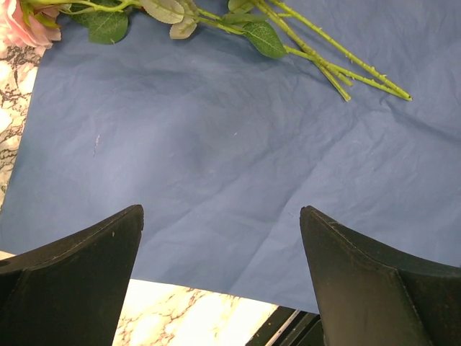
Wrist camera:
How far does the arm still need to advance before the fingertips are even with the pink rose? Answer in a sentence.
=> The gripper's remaining advance to be level with the pink rose is 5.5 inches.
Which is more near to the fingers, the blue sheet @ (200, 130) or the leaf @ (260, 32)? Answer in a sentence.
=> The hand is nearer to either the blue sheet or the leaf @ (260, 32), and that one is the blue sheet.
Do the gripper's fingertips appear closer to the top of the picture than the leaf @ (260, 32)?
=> No.
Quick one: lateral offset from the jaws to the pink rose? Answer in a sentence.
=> Centering the tool tip on the pink rose calls for a sideways translation of 6.2 inches left.
